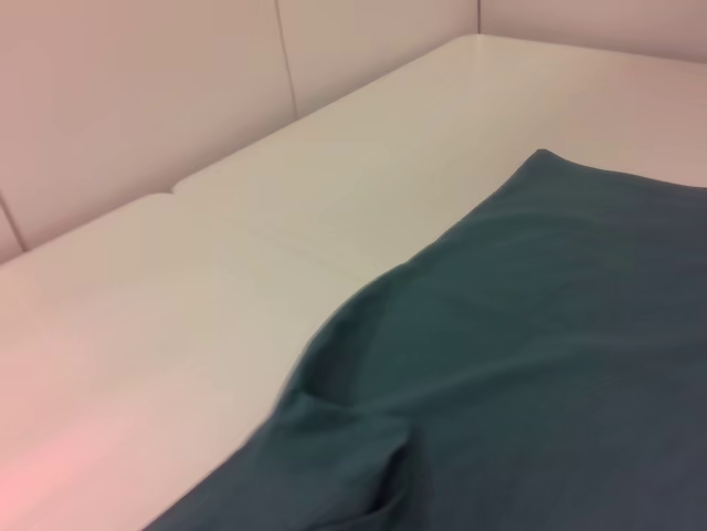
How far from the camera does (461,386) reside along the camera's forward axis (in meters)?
0.46

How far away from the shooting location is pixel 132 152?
764 millimetres

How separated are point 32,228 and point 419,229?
1.341 ft

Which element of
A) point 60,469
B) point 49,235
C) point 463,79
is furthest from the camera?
point 463,79

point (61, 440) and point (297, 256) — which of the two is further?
point (297, 256)

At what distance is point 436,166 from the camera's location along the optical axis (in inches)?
29.28

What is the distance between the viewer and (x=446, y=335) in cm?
50.6

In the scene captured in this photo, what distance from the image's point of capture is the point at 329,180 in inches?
29.43

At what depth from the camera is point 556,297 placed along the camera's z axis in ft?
1.73

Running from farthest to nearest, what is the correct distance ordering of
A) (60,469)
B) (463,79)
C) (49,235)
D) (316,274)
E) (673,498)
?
(463,79)
(49,235)
(316,274)
(60,469)
(673,498)

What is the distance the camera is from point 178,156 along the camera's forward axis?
81.0 cm

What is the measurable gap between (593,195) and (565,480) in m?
0.34

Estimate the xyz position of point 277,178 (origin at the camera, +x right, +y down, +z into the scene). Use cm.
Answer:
(-9.4, -10.3, 76.8)

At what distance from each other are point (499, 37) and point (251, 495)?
0.90m

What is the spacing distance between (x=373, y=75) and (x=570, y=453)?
0.72 meters

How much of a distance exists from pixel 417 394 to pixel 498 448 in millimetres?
68

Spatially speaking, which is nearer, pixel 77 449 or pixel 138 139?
pixel 77 449

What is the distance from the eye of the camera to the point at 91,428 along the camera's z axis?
479 mm

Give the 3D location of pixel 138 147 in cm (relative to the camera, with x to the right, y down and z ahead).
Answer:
(-25.2, -13.7, 76.8)

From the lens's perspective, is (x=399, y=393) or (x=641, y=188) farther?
(x=641, y=188)

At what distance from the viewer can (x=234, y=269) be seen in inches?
24.61

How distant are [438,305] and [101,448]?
0.27 meters

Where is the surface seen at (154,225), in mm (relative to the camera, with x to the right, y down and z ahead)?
(-218, -46, 712)
